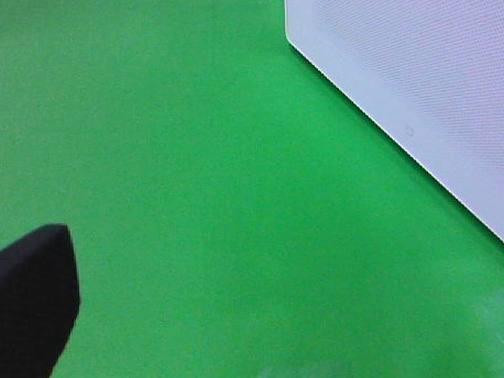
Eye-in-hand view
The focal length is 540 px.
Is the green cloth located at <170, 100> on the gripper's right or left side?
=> Left, no doubt.
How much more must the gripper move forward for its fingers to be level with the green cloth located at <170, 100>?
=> Roughly 14.7 inches.
